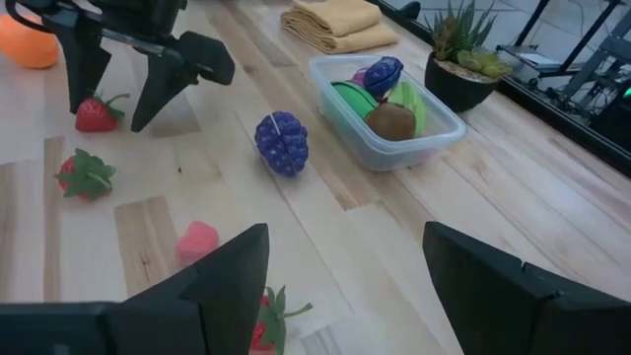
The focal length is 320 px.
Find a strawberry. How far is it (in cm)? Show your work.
Position in the image: (100, 116)
Edges: (102, 99), (103, 130)
Span in the image = sqrt((103 - 102)^2 + (130 - 99)^2) = 31 px
True span: about 2.8 cm
Depth = focal length * true span / span in the image = 320 * 2.8 / 31 = 28.9 cm
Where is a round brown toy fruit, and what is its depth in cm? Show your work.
Position in the image: (390, 119)
Edges: (366, 121), (415, 121)
Span in the image = 415 - 366 = 49 px
True span: about 4.6 cm
Depth = focal length * true span / span in the image = 320 * 4.6 / 49 = 30.0 cm
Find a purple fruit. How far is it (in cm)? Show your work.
Position in the image: (281, 134)
Edges: (262, 121), (304, 163)
Span in the image = sqrt((304 - 262)^2 + (163 - 121)^2) = 59 px
True span: about 5.6 cm
Depth = focal length * true span / span in the image = 320 * 5.6 / 59 = 30.4 cm
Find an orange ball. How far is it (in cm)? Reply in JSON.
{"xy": [30, 45], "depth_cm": 33.8}
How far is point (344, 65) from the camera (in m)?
0.404
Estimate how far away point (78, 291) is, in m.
0.204
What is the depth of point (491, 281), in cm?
7.1
